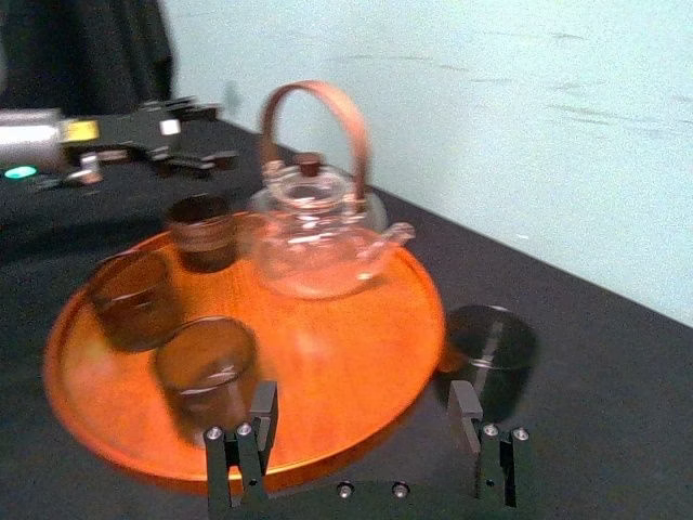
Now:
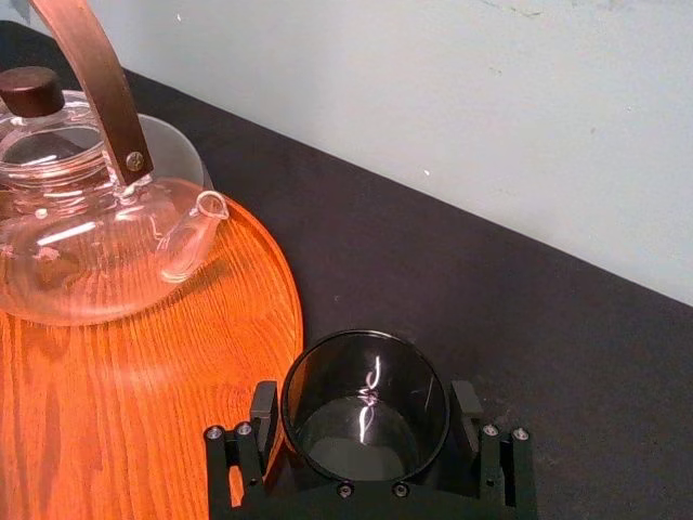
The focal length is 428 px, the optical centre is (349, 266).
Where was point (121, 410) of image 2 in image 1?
[329, 345]
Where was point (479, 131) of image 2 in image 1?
[565, 209]
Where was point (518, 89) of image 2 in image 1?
[593, 182]
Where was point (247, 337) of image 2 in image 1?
[401, 319]
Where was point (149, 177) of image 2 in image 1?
[366, 213]
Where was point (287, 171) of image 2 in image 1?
[421, 228]
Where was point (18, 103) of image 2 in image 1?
[305, 169]
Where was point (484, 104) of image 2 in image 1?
[569, 191]
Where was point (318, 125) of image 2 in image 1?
[445, 199]
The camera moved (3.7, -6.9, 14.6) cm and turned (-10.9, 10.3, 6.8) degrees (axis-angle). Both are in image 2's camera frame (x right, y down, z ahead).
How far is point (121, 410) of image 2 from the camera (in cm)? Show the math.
In image 1: (329, 345)
Lens distortion: small
Corrected for the turn = (329, 345) rotated by (10.9, -10.3, -6.8) degrees = (256, 270)
Parallax in y = 270 − 410 = -140 px
Pixels from centre = 270 − 266 = 4 px
Depth = (focal length × move down − pixels from centre × move ahead) ÷ parallax = (428 × (-6.9) − 4 × 14.6) ÷ (-140) = (-2953.2 − 58.4) ÷ (-140) = -3011.6 ÷ (-140) = 21.5 cm
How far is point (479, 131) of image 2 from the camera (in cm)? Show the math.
In image 1: (565, 209)
Lens distortion: small
Corrected for the turn = (565, 209) rotated by (10.9, -10.3, -6.8) degrees = (471, 109)
Parallax in y = 109 − 131 = -22 px
Pixels from centre = 109 − 266 = -157 px
Depth = (focal length × move down − pixels from centre × move ahead) ÷ parallax = (428 × (-6.9) − (-157) × 14.6) ÷ (-22) = (-2953.2 − (-2292.2)) ÷ (-22) = -661 ÷ (-22) = 30.0 cm
